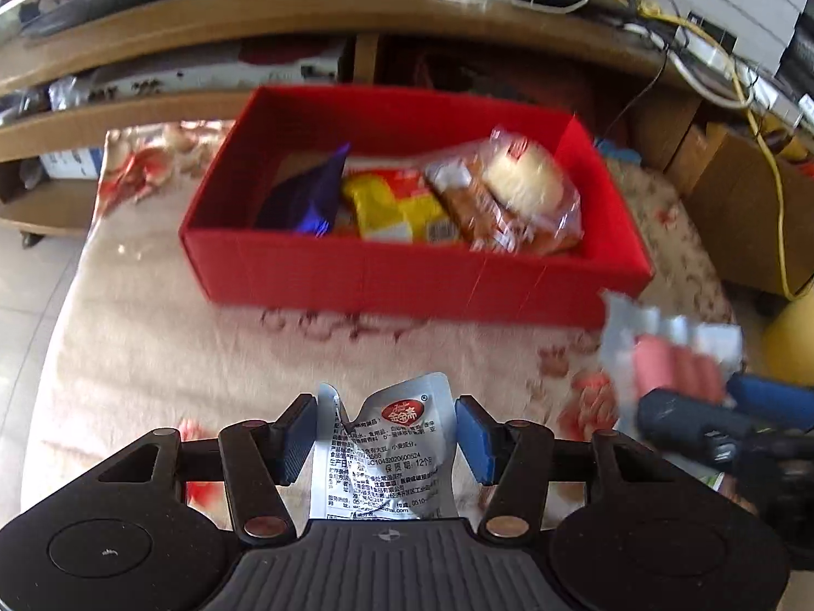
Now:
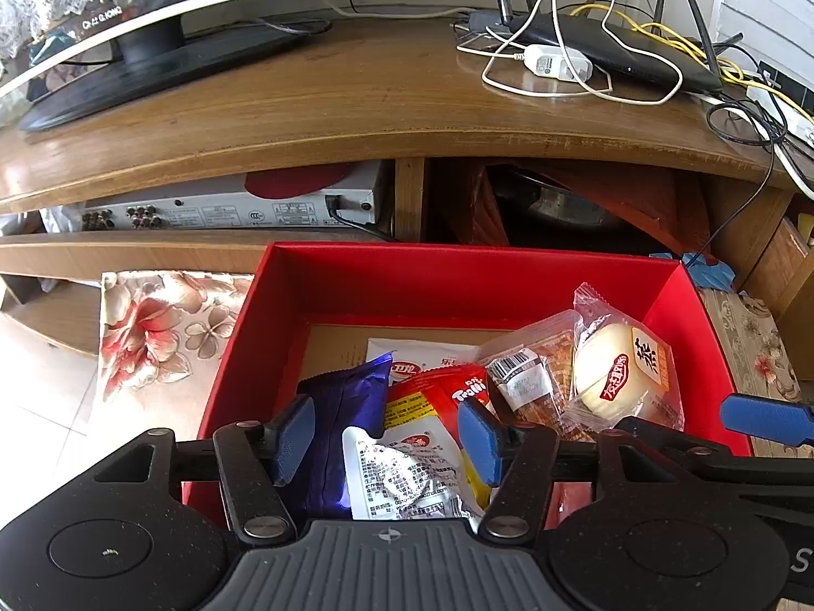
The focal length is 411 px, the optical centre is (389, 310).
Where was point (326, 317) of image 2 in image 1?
[295, 148]
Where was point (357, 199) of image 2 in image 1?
[325, 69]
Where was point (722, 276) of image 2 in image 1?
[630, 157]
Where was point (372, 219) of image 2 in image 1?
[335, 85]
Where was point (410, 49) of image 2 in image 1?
out of view
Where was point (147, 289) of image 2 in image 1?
[146, 140]
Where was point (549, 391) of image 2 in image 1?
[468, 184]
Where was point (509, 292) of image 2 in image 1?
[437, 128]
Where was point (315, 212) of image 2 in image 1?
[290, 79]
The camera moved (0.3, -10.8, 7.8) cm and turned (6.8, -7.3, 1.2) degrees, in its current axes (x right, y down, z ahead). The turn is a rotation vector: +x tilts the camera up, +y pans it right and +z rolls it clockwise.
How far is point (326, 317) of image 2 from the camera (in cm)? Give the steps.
Match in image 1: (295, 148)
Lens distortion: too large to triangulate
Depth ≈ 29.0 cm
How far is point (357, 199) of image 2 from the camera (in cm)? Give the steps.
Match in image 1: (325, 69)
Lens distortion: too large to triangulate
Depth ≈ 29.8 cm
